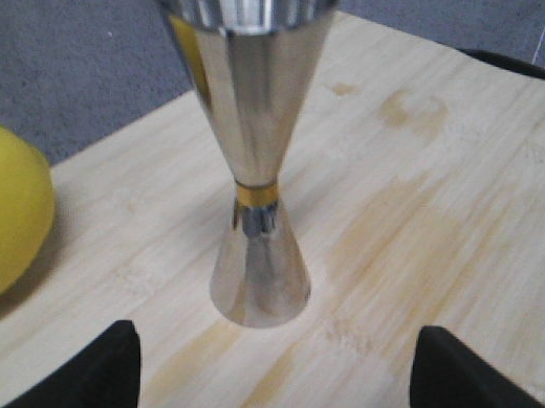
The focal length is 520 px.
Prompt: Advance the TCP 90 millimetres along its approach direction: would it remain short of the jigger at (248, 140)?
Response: Nope.

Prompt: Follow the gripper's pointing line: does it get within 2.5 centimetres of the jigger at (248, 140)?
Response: Nope.

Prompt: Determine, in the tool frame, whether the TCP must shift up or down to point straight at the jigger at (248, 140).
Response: Up.

